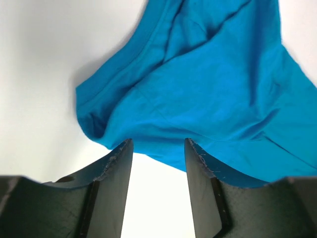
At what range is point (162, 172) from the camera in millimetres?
279

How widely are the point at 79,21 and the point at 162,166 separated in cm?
20.2

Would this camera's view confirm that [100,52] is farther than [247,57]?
No

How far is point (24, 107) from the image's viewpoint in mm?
190

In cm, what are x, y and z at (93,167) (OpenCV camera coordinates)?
(-3.0, 2.5, 9.1)

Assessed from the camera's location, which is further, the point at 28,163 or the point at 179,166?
the point at 179,166

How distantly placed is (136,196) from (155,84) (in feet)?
0.549

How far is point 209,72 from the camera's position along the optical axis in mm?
226

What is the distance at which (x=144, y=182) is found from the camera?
27.4cm

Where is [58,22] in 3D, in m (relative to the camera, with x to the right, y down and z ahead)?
(-0.088, -0.081, 0.173)

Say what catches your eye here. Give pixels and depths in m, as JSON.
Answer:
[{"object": "bunched blue cloth", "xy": [207, 85], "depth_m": 0.232}]

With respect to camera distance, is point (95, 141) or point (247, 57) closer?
point (95, 141)

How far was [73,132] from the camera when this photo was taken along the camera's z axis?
0.214 metres

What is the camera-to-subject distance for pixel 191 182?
4.71 inches

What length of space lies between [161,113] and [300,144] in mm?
296

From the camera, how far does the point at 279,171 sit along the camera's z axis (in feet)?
1.206

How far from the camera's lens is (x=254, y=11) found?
0.219 metres

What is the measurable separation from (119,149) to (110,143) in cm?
9.8
